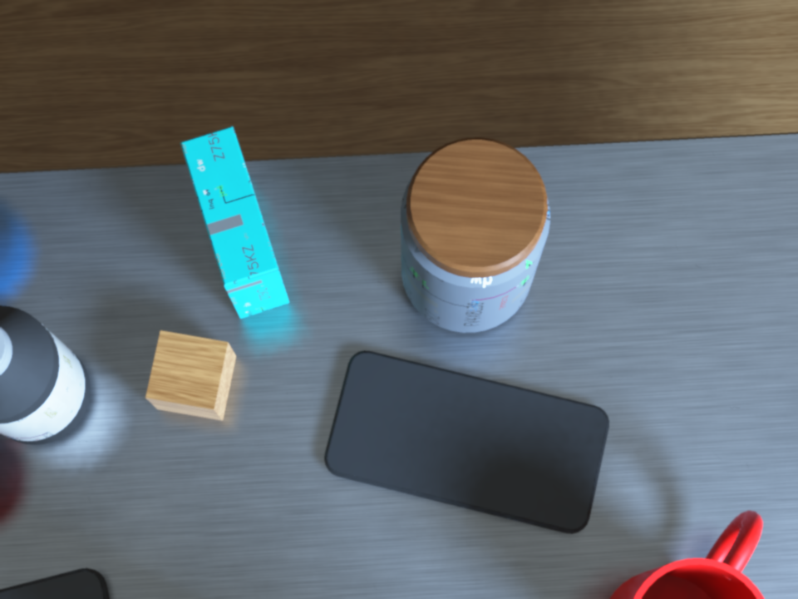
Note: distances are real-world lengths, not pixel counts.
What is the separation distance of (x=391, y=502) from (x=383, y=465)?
0.02 metres

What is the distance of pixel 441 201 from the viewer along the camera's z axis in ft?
2.25

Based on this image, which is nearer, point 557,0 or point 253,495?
point 253,495

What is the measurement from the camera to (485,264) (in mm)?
678

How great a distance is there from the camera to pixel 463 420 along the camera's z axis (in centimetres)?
78.0

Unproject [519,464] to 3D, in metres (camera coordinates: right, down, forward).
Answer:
(0.065, 0.089, 0.774)

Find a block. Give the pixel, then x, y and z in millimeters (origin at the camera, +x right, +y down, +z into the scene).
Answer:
[191,375], at (-110, 40, 758)

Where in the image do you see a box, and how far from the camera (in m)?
(234, 222), 0.738 m

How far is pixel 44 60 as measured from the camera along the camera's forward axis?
152.3 cm

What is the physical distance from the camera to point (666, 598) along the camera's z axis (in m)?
0.76

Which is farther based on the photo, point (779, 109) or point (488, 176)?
point (779, 109)

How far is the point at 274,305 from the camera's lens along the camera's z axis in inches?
31.46

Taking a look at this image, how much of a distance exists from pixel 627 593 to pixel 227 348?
24.3 centimetres

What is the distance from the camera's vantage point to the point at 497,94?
1.51 meters

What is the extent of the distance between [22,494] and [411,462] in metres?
0.21

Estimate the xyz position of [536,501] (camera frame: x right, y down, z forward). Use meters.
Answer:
(0.074, 0.108, 0.769)

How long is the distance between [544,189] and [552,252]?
126mm

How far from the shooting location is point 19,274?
810 mm

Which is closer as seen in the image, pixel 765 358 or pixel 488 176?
pixel 488 176
